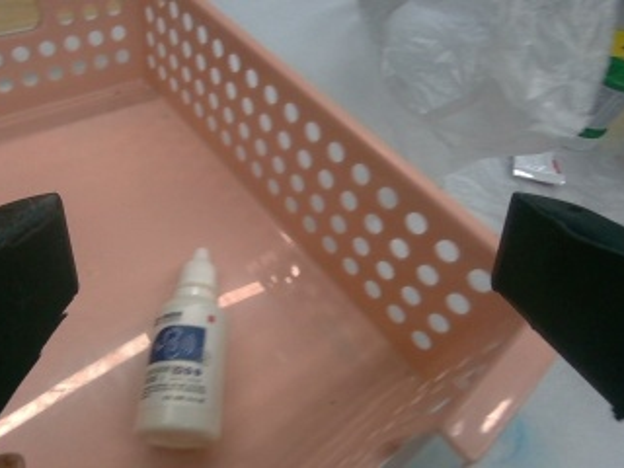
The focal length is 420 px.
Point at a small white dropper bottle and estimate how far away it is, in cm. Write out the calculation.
Position in the image: (182, 359)
Endpoints: (151, 345), (223, 350)
Size in the image = sqrt((223 - 151)^2 + (350 - 345)^2) = 72 px
Real size ≈ 2.7 cm
Distance = focal length * real size / size in the image = 420 * 2.7 / 72 = 15.8 cm
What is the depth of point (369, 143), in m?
0.162
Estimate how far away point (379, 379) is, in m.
0.191
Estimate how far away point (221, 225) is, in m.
0.232
